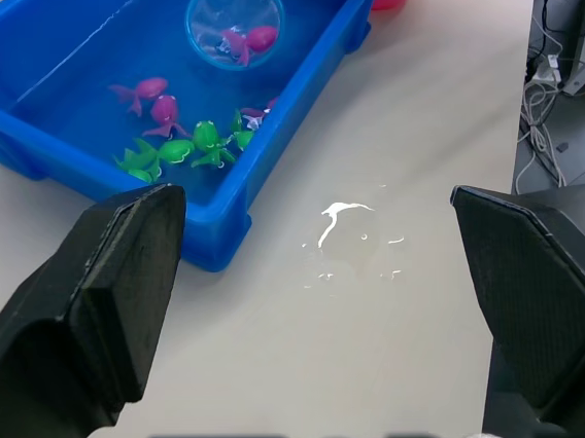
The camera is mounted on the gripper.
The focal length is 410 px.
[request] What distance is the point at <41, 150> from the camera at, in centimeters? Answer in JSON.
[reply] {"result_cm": 20.2}
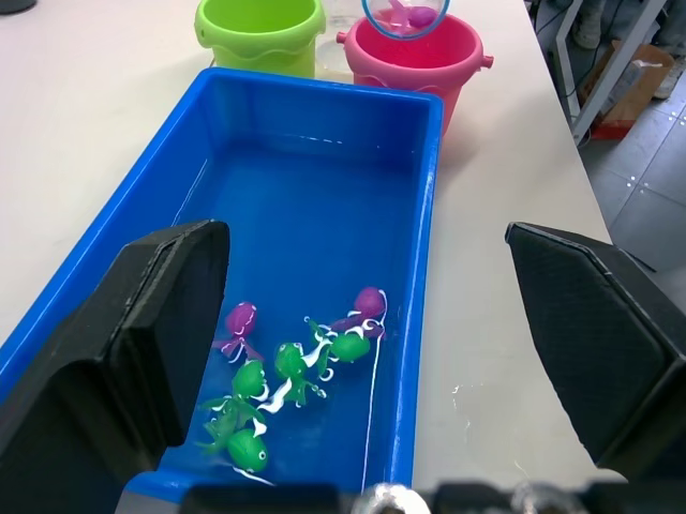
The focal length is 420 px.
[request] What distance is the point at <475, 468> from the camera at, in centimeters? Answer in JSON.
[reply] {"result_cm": 23.3}
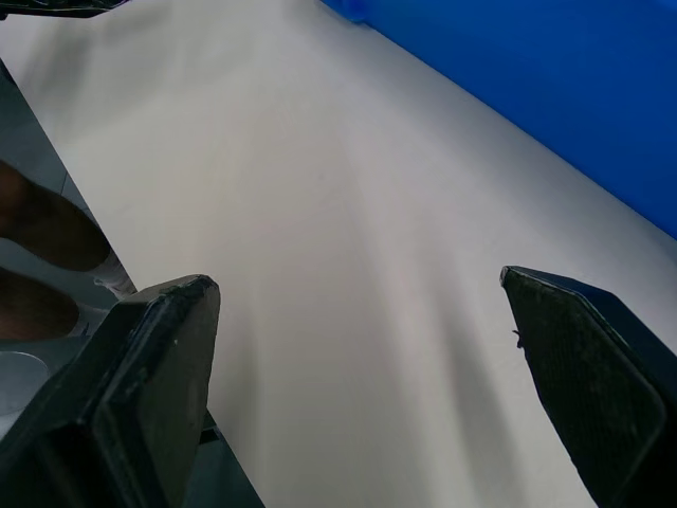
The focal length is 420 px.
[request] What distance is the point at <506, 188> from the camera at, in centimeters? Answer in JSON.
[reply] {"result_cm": 17.6}
